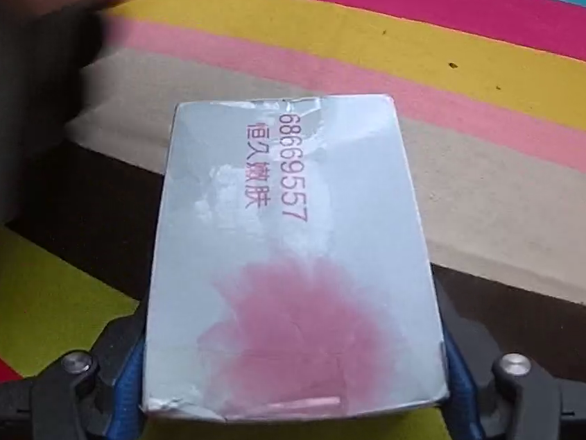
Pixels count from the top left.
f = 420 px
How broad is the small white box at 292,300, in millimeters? 65 millimeters
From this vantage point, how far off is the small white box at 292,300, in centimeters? 8.9 centimeters
